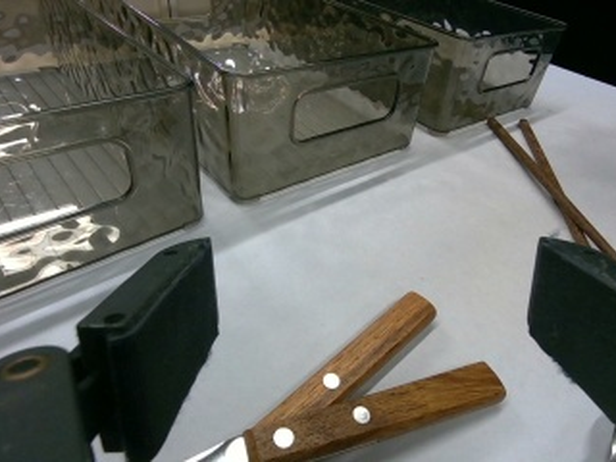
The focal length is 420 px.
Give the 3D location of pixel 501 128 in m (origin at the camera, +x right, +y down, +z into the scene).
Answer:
(0.164, -0.087, 0.341)

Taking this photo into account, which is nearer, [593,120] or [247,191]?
[247,191]

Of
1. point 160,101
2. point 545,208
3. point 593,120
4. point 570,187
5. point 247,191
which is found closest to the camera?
point 160,101

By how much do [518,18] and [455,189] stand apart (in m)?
0.229

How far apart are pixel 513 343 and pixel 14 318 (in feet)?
0.692

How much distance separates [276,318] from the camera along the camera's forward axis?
185 mm

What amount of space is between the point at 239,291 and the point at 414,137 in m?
0.205

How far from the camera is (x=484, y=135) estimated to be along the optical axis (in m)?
0.342

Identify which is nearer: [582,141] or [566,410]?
[566,410]

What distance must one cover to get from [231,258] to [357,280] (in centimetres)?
6.3

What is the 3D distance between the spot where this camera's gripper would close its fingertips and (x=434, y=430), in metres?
0.080

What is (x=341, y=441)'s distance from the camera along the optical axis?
129mm

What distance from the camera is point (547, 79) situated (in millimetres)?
467

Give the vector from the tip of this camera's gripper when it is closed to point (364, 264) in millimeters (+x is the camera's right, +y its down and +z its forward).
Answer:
(11, 10, 102)

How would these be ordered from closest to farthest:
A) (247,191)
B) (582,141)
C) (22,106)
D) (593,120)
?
(247,191) → (22,106) → (582,141) → (593,120)

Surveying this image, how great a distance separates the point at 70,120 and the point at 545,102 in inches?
16.79

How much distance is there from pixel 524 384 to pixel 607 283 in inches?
4.60

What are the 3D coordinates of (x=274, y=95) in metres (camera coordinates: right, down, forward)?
(-0.016, -0.068, 0.211)

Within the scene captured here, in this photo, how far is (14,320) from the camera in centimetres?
17.7

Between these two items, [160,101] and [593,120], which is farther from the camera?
[593,120]

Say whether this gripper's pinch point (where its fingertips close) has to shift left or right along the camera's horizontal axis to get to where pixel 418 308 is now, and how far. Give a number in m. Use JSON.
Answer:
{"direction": "right", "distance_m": 0.030}

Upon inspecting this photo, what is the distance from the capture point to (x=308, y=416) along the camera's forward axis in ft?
0.435

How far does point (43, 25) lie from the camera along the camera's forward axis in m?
0.351

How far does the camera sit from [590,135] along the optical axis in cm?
35.8

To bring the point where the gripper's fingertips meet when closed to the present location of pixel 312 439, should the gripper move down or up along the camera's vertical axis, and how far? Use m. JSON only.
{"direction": "down", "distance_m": 0.056}

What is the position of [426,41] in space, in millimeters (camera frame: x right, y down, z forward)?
(79, -126, 271)

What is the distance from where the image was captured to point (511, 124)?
36.4cm
